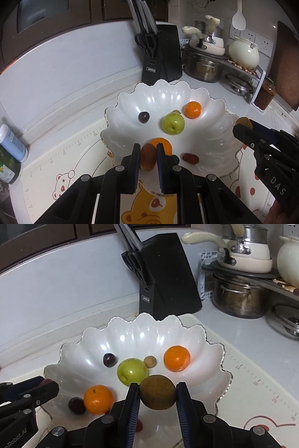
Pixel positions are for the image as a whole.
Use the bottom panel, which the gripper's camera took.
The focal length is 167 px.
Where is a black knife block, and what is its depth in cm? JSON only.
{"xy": [168, 276], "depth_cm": 37.3}
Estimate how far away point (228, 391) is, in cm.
25.4
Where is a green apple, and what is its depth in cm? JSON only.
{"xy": [132, 372], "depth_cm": 24.8}
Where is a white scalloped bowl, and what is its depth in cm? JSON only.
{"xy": [198, 336], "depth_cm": 28.4}
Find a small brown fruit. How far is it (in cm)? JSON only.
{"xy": [150, 361], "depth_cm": 29.8}
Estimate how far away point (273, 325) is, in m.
0.40
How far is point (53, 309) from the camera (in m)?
0.39
